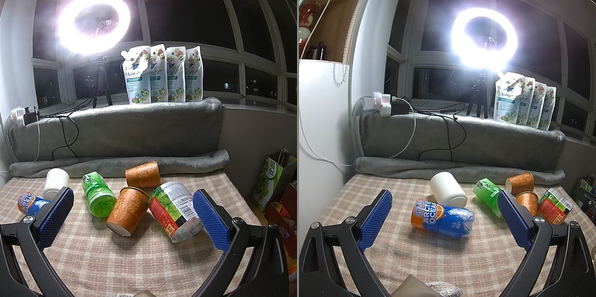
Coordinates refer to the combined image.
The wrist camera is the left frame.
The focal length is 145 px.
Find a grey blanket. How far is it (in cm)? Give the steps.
Position in the image: (120, 164)
Edge pixels: (119, 157), (120, 177)
Size in pixels = sqrt((120 - 119)^2 + (177 - 157)^2) = 20 px
Actual size ≈ 6.0 cm
Distance from the camera = focal length * actual size / size in pixels = 145 * 6.0 / 20 = 43.5 cm
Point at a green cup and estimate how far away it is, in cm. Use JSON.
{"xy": [99, 193], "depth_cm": 28.2}
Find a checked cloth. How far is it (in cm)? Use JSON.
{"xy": [108, 258], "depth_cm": 20.0}
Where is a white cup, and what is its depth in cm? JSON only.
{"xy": [56, 182], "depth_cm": 32.4}
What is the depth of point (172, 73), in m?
0.465
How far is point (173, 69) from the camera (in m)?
0.463
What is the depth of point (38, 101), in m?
0.789
